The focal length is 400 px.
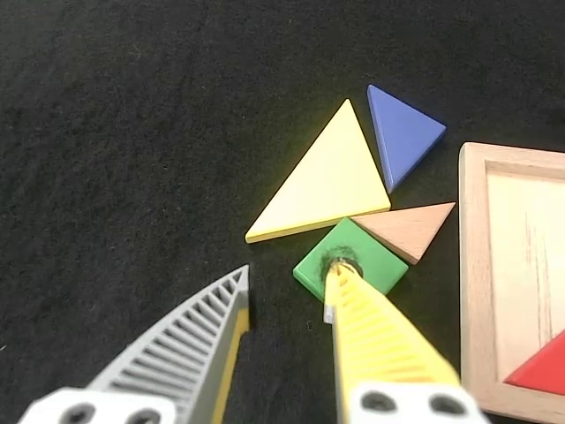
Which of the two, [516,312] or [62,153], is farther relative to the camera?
[62,153]

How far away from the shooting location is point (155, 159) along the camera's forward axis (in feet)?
0.686

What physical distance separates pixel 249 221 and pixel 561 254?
0.449ft

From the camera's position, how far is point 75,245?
0.190 m

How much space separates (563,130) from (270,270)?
165 millimetres

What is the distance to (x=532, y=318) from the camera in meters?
0.162

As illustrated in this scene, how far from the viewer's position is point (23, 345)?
0.171 metres

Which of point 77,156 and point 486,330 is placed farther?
point 77,156

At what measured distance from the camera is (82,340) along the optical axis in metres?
0.170

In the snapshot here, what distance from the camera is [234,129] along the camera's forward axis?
21.6 cm

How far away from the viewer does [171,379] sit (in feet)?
0.276

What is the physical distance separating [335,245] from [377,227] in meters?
0.022

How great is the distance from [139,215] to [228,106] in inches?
3.07

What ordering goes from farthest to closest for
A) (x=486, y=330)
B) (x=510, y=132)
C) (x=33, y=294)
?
(x=510, y=132) > (x=33, y=294) > (x=486, y=330)

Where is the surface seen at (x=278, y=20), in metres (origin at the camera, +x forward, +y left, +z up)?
(0.254, -0.003, 0.117)

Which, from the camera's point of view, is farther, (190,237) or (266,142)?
(266,142)

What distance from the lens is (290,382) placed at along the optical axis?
0.158 metres

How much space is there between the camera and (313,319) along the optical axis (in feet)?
0.550

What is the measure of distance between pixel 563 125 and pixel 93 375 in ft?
0.822

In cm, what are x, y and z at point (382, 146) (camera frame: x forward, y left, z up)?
(19.9, -5.4, 3.0)

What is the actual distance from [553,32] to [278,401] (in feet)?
0.834

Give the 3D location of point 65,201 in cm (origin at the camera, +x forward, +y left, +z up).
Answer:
(20.1, 10.3, 0.3)

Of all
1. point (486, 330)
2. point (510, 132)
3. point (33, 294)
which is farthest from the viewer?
point (510, 132)
